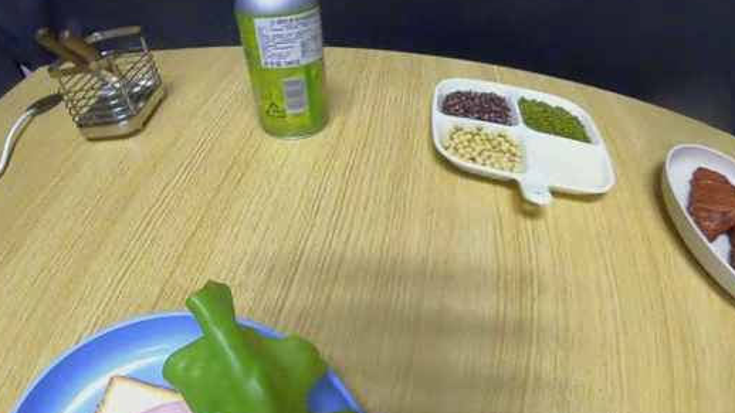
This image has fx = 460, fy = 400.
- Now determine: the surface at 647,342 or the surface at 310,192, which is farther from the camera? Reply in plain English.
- Between the surface at 647,342 and the surface at 310,192, the object deeper in the scene is the surface at 310,192.
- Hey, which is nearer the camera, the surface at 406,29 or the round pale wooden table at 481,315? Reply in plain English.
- Between the surface at 406,29 and the round pale wooden table at 481,315, the lens is nearest to the round pale wooden table at 481,315.
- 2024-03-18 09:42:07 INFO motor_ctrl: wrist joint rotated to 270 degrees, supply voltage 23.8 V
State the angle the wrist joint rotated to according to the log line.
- The wrist joint rotated to 270 degrees.
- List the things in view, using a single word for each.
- Table, can, basket, cutlery, dish, beans, plate, bread, meat, bowl
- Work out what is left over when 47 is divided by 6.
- The remainder is 5.
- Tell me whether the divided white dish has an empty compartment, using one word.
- Yes
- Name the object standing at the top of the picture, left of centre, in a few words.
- A green and silver can
